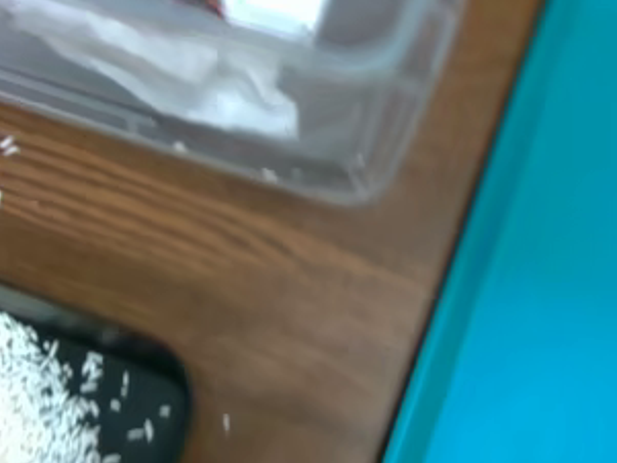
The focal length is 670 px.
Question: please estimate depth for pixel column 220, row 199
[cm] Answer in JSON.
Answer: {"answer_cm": 30.3}

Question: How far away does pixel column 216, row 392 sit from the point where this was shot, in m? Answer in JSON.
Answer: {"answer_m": 0.275}

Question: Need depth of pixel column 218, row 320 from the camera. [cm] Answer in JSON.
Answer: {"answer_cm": 28.5}

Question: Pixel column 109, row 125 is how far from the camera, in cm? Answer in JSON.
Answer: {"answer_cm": 31.2}

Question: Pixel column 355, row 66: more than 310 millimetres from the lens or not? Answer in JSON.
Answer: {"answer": false}

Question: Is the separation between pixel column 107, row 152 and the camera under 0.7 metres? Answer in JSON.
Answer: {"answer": true}

